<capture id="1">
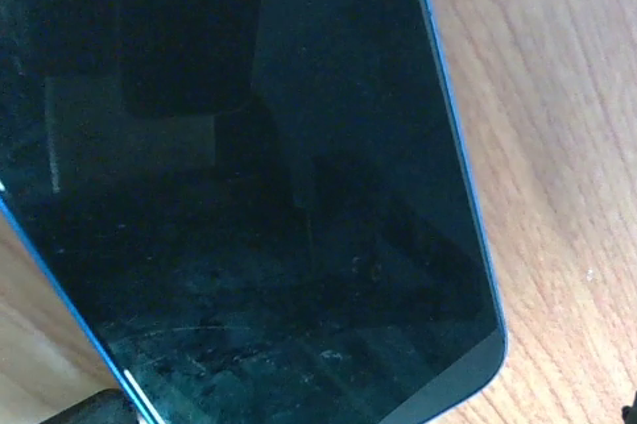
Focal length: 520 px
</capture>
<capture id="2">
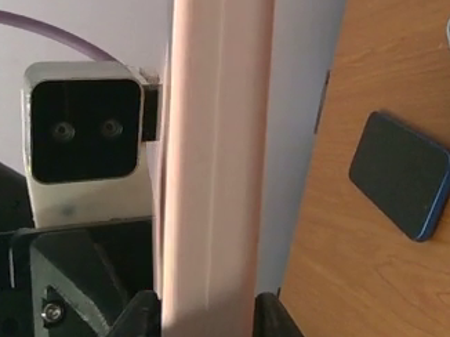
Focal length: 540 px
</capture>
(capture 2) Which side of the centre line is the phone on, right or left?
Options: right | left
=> right
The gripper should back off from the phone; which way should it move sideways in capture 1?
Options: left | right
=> right
